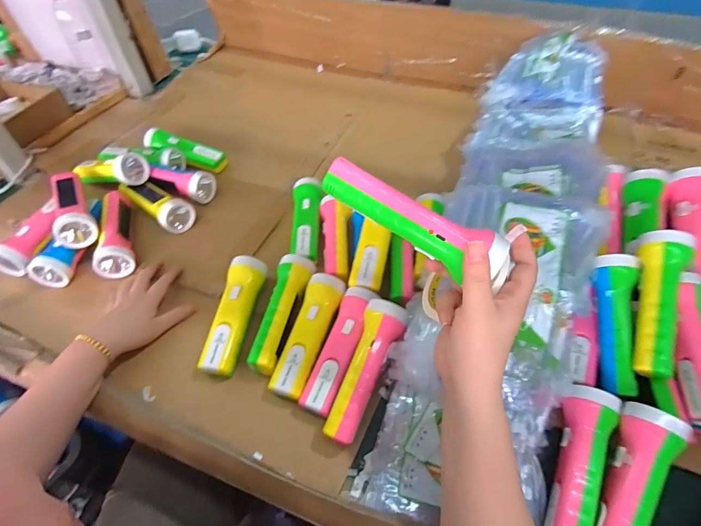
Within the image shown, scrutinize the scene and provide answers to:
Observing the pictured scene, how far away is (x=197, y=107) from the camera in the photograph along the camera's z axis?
0.966 metres

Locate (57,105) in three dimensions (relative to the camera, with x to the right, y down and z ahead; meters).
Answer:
(-0.670, -0.360, 0.889)

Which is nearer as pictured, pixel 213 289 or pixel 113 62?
pixel 213 289

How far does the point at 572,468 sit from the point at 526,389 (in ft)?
0.285

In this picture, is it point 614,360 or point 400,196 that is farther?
point 614,360

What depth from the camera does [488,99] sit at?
2.275ft

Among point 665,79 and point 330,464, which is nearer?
point 330,464

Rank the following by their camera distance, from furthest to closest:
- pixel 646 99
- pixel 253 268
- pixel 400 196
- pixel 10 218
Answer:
pixel 646 99, pixel 10 218, pixel 253 268, pixel 400 196

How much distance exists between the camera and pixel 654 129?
2.879 ft

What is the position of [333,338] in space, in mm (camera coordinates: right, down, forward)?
(-22, 96, 490)

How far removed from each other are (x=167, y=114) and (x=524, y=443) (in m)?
0.993

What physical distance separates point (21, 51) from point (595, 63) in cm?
161.7

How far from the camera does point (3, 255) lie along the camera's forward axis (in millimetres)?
594

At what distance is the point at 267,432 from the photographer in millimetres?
456

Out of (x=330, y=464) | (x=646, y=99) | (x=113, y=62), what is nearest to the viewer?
(x=330, y=464)

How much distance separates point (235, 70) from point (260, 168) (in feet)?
1.480

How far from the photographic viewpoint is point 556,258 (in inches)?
17.18

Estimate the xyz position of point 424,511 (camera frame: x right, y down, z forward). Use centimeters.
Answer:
(7.5, 25.2, 39.0)

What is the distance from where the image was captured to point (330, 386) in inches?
17.85

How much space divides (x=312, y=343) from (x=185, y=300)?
0.714 ft

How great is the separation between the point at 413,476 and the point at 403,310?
17.7 centimetres

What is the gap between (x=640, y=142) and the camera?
85.7 centimetres

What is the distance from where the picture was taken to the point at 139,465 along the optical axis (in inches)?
24.75
